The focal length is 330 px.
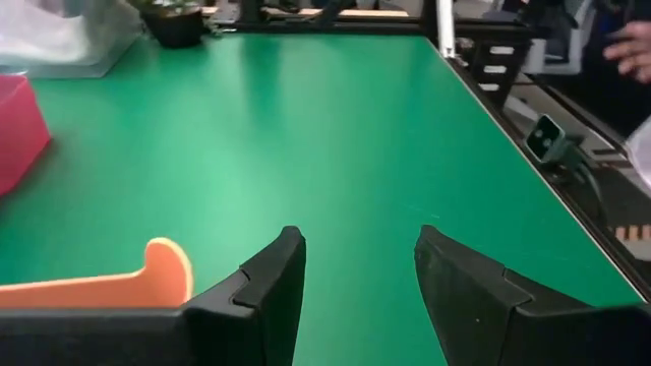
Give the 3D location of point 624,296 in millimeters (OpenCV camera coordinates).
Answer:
(237, 88, 261)

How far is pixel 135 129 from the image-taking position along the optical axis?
1.317 feet

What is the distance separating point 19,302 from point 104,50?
0.43m

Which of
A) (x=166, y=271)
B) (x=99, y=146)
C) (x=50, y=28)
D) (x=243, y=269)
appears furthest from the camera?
(x=50, y=28)

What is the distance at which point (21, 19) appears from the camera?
41.9 cm

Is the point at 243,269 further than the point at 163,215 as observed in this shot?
No

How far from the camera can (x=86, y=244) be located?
10.78 inches

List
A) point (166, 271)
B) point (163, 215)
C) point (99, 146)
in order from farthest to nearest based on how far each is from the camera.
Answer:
point (99, 146), point (163, 215), point (166, 271)

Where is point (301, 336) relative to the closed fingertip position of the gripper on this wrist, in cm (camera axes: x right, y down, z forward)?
(-2.9, 8.5, 11.8)

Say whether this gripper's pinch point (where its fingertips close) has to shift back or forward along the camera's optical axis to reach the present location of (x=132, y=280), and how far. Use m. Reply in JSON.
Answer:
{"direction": "forward", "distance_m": 0.083}

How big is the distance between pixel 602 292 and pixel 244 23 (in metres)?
0.69

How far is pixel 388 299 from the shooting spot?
251mm

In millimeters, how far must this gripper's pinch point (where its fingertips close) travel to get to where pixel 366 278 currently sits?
165

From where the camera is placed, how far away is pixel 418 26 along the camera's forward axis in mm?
694

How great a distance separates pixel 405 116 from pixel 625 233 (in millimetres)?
269

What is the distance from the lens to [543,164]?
38.0 cm

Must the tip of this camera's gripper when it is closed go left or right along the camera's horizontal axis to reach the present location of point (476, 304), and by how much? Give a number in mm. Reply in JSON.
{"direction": "right", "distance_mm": 21}

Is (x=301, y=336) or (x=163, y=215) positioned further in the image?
(x=163, y=215)

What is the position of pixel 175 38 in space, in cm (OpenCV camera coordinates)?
(-26.4, -25.5, 56.3)

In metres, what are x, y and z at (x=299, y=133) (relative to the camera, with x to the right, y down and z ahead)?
(-0.036, -0.065, 0.411)

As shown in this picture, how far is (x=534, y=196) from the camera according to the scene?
1.129 ft

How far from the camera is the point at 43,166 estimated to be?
1.127ft

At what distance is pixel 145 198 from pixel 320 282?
0.626 feet

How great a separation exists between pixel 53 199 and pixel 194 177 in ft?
0.42

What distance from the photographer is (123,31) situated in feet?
1.81

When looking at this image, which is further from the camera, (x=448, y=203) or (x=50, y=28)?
(x=50, y=28)

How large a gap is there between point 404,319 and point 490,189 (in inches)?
7.37
